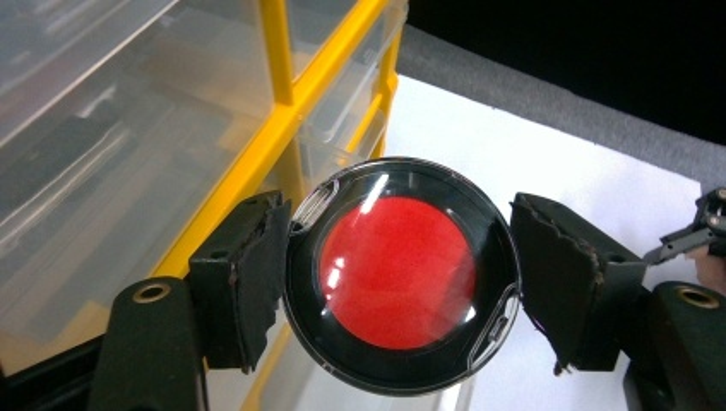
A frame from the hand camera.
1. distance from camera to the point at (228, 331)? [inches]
2.6in
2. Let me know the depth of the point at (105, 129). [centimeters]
8.1cm
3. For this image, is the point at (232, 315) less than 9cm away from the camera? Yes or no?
yes
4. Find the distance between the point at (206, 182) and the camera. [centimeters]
12.0cm
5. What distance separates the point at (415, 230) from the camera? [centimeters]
8.8cm
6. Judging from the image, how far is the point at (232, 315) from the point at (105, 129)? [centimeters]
5.1cm
